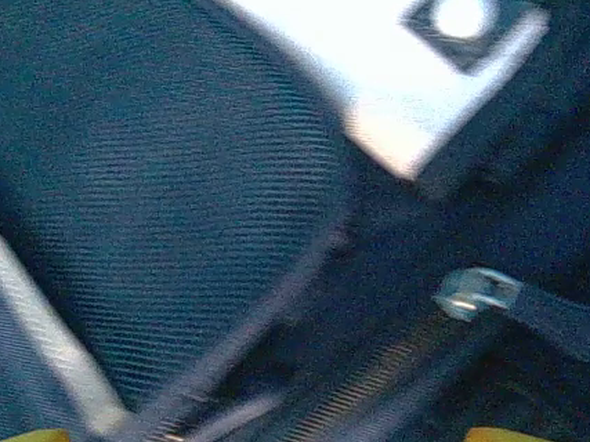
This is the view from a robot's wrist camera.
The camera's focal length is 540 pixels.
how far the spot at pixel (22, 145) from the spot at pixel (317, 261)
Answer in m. approximately 0.117 m
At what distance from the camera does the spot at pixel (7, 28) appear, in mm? approximately 205 mm
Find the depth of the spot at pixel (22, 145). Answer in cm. approximately 18.1 cm
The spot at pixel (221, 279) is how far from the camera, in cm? approximately 13.4 cm
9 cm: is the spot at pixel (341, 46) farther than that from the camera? yes
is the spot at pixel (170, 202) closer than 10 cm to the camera no
